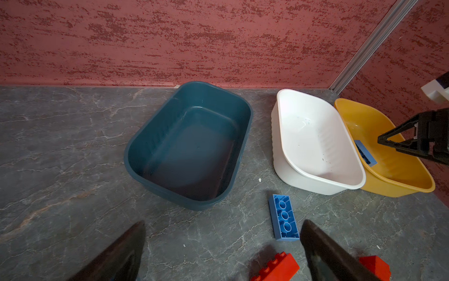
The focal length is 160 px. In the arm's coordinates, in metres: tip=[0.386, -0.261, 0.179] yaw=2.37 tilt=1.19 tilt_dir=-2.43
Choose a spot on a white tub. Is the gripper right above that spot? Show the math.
White tub: pixel (316, 146)
Going straight down, the gripper lands at: (197, 262)
Gap right in the picture ≈ 0.278 m
Gap up in the picture ≈ 0.225 m
Picture right, in the arm's axes = (cos(yaw), sin(yaw)) = (cos(2.37), sin(2.37)) = (-0.717, 0.697)
Picture up, in the arm's axes = (-sin(yaw), cos(yaw)) = (-0.697, -0.717)
Move = gap right × picture right + gap up × picture up = 0.278 × (-0.717, 0.697) + 0.225 × (-0.697, -0.717) = (-0.356, 0.032) m
Goal = tip + move = (0.386, -0.261) + (-0.356, 0.032) = (0.030, -0.229) m
Distance to move = √((-0.356)² + 0.032²) = 0.357 m
Lined up (within 0.02 m)? 0.357 ≥ 0.02, so no
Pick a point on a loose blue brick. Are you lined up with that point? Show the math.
Loose blue brick: pixel (283, 220)
Going straight down, the gripper lands at: (197, 262)
Gap right in the picture ≈ 0.134 m
Gap up in the picture ≈ 0.051 m
Picture right, in the arm's axes = (cos(yaw), sin(yaw)) = (cos(2.37), sin(2.37)) = (-0.717, 0.697)
Picture up, in the arm's axes = (-sin(yaw), cos(yaw)) = (-0.697, -0.717)
Move = gap right × picture right + gap up × picture up = 0.134 × (-0.717, 0.697) + 0.051 × (-0.697, -0.717) = (-0.132, 0.057) m
Goal = tip + move = (0.386, -0.261) + (-0.132, 0.057) = (0.254, -0.204) m
Distance to move = √((-0.132)² + 0.057²) = 0.144 m
Lined up (within 0.02 m)? 0.144 ≥ 0.02, so no
